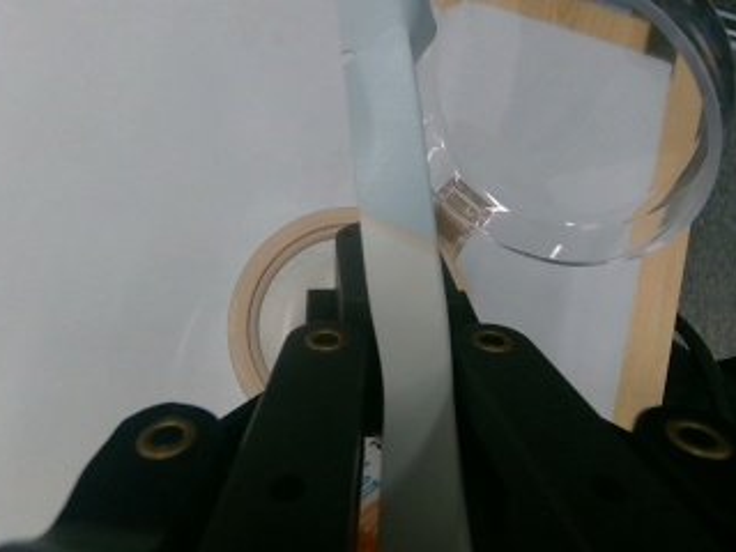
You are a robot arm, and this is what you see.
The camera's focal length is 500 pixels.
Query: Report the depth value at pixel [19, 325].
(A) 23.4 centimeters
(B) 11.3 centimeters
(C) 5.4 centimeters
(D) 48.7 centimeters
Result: (A)
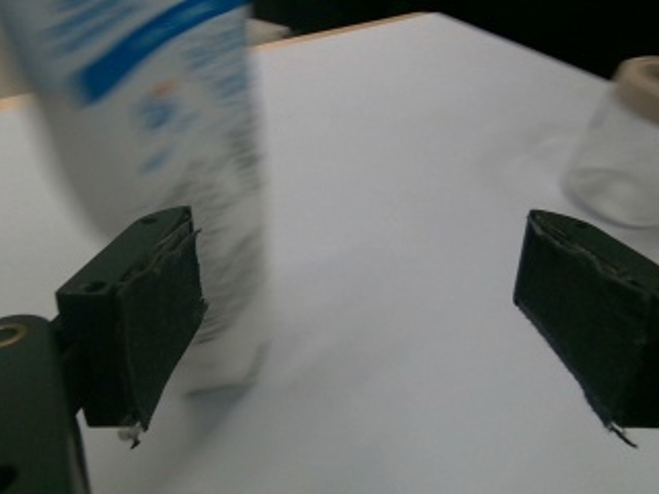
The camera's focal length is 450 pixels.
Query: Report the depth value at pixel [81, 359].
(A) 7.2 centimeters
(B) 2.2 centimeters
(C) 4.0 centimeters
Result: (A)
